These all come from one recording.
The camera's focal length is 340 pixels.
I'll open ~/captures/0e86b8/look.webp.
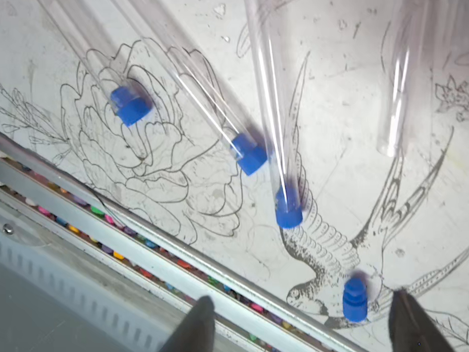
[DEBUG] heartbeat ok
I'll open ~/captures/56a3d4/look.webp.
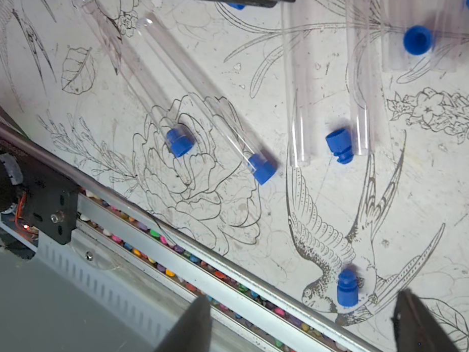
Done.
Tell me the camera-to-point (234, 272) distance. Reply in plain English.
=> It's roughly 31.8 cm from the lens.
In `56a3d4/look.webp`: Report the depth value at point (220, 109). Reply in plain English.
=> That's 27.4 cm.
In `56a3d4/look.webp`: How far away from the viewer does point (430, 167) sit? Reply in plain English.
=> I'd say 20.0 cm.
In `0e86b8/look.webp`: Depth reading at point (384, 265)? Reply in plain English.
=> About 20.0 cm.
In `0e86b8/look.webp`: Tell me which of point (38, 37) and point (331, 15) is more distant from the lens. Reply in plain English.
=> Farther: point (38, 37)
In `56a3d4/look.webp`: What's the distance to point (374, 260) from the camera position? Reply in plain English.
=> Looks like 24.3 cm.
